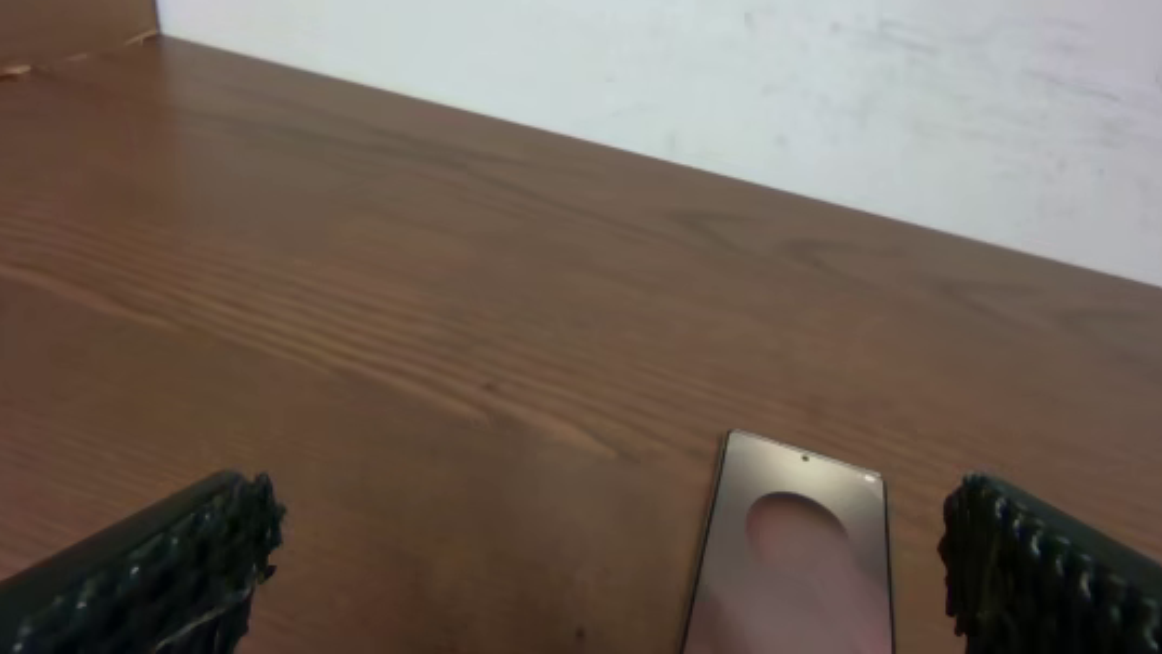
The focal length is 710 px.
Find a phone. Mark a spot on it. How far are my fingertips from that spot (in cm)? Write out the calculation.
Where the fingertips would meet: pixel (604, 513), depth ≈ 9.5 cm
Phone: pixel (790, 587), depth ≈ 27.8 cm
Ahead = object depth − fingertip depth = 27.8 − 9.5 = 18.3 cm
Right of the fingertips ≈ 7.2 cm
Down from the fingertips ≈ 9.5 cm
Total distance = √(ahead² + right² + down²) = √(18.3² + 7.2² + 9.5²) = 21.8 cm
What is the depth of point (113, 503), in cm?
25.5
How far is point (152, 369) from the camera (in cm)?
31.2
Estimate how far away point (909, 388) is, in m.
0.404
